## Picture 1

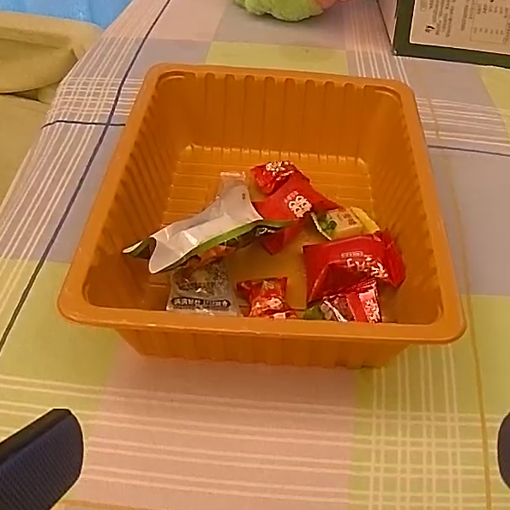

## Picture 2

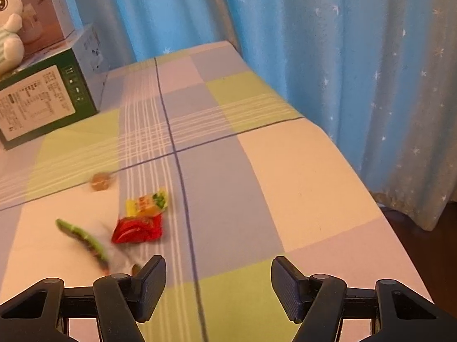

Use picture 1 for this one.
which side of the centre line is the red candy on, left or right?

right

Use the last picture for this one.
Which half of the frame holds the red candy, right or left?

left

